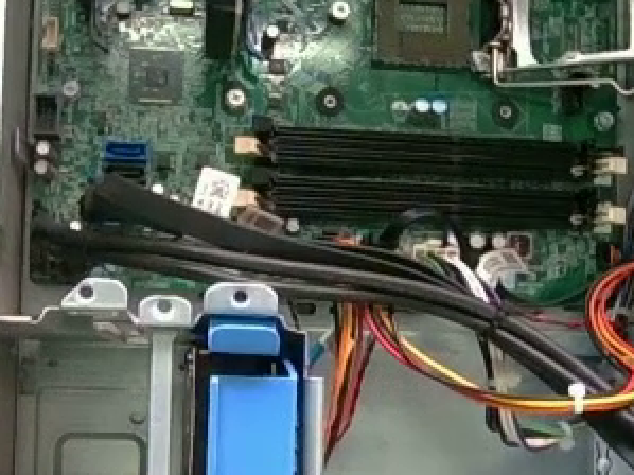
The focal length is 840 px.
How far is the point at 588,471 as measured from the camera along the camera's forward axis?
31.5 centimetres

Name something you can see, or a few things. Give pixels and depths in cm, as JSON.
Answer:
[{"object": "board", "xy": [391, 37], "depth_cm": 36.6}, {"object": "blue latch", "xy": [253, 425], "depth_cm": 19.8}]

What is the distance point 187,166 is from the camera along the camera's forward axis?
0.35 m

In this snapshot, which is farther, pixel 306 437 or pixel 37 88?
pixel 37 88

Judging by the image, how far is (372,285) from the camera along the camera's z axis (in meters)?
0.28

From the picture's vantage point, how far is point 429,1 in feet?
1.22

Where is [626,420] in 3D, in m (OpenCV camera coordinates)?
(0.100, 0.060, 0.273)

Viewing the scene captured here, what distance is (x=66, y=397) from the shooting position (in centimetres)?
34.1

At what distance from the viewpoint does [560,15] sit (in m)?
0.38

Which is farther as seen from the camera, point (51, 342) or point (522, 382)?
point (51, 342)

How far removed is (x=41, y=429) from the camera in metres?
0.34

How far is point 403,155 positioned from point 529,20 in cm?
8.4

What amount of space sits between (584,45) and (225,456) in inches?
10.30

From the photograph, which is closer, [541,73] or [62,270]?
[62,270]

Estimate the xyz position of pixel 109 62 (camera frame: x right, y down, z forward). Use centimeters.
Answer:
(-8.5, -7.1, 34.9)

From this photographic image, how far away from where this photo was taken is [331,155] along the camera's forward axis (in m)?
0.35

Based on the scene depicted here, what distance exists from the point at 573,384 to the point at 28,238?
0.21 m

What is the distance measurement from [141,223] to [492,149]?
0.16 metres
